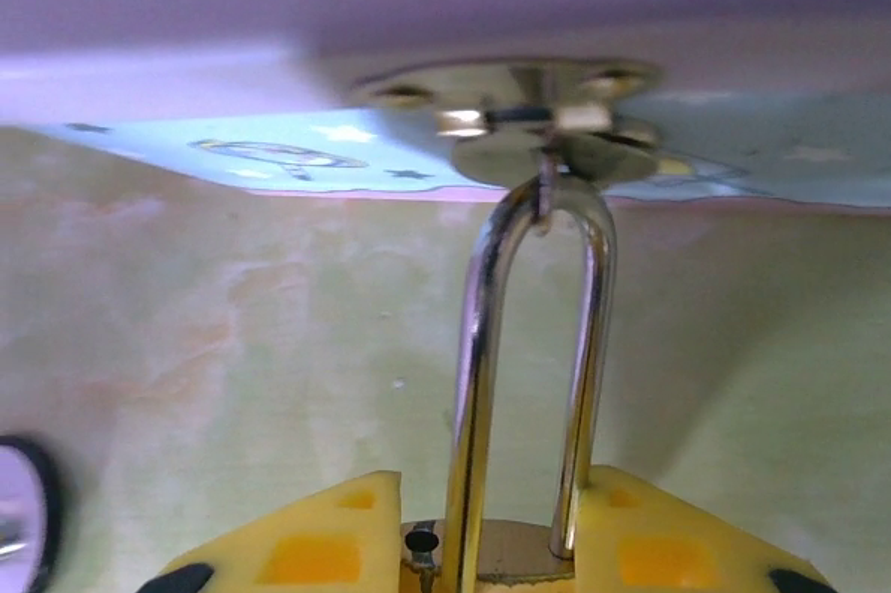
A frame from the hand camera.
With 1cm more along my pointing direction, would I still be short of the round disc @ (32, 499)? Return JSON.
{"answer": true}
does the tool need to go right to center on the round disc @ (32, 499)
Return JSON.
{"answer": false}
